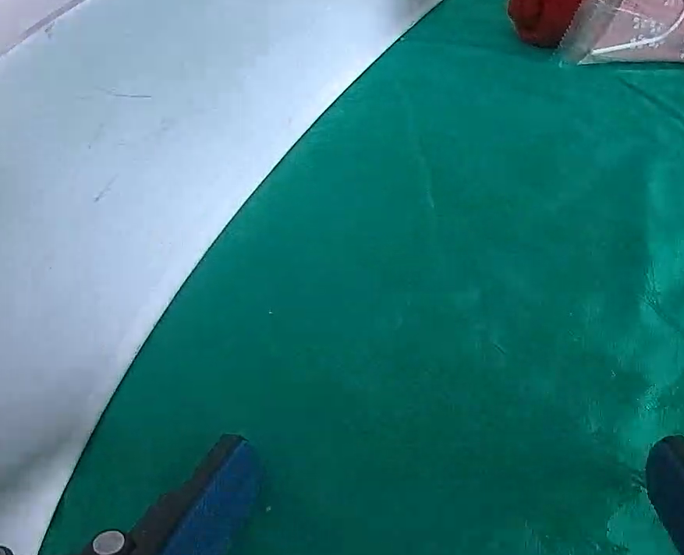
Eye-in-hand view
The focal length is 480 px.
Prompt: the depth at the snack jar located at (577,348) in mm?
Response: Not in frame

